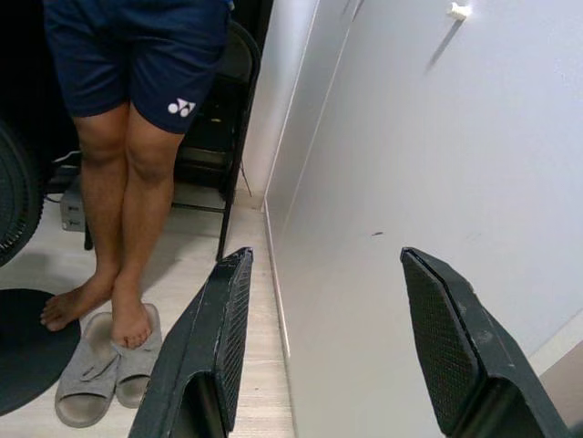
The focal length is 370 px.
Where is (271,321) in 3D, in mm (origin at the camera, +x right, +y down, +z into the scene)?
(-58, 308, 1076)

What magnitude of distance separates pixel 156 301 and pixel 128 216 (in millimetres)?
283

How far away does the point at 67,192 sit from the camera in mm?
1121

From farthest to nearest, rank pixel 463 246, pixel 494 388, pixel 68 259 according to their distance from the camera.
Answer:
pixel 68 259
pixel 463 246
pixel 494 388

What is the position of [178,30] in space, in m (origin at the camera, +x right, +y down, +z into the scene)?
(-0.199, -0.328, 0.662)

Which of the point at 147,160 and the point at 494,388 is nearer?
the point at 494,388

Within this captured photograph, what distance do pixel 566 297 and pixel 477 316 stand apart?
28.4 cm

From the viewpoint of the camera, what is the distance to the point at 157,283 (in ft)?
3.558

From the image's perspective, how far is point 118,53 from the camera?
2.272 ft

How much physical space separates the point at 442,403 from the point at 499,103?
1.253 ft

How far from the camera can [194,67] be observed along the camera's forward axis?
703 millimetres

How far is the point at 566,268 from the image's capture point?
0.971 ft

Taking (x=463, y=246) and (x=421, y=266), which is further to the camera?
(x=463, y=246)

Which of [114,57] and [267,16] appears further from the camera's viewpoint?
[267,16]

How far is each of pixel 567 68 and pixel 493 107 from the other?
0.254 ft

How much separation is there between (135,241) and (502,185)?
792 millimetres

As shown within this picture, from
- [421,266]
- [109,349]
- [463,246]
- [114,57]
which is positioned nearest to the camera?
[421,266]

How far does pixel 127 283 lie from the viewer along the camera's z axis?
0.926m

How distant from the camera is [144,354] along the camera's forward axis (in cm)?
86.5

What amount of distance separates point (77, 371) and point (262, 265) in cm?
60.1

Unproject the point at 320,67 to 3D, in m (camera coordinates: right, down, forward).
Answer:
(0.077, -0.391, 0.986)

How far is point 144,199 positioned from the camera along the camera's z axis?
85.2cm

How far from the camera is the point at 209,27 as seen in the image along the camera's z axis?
691 mm
